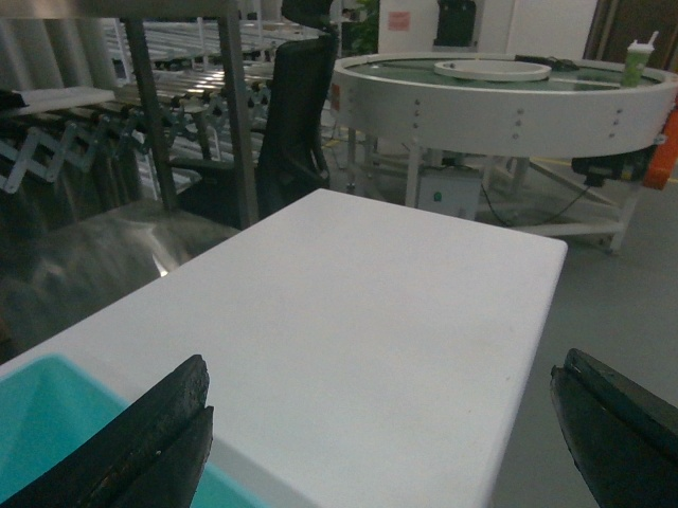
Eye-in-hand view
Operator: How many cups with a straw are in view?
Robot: One
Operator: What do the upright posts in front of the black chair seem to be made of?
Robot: Metal
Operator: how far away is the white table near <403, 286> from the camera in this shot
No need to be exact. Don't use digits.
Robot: fifty-nine centimetres
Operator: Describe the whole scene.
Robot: A mostly bare white tabletop fills the middle of the view, with part of a teal container at the lower left and two dark gripper fingers at the bottom. Behind it are a black office chair, metal framework with rollers, and a large round white machine with a green surface. The setting looks like a workshop or an industrial lab with a grey floor.
